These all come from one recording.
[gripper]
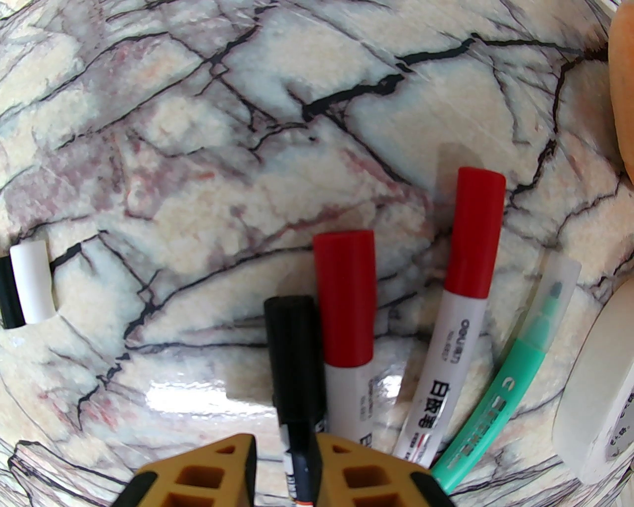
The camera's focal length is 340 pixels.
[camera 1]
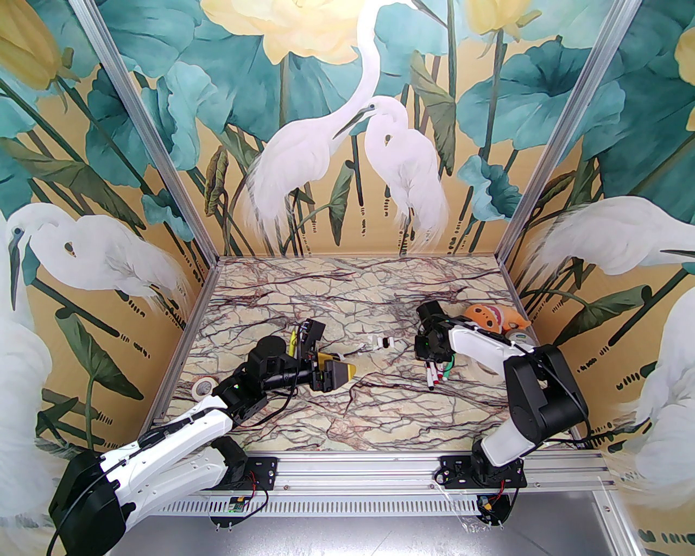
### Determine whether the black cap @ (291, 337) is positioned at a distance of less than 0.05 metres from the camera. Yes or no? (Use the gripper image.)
no

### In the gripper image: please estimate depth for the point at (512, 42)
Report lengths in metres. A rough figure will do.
Close to 0.09 metres.

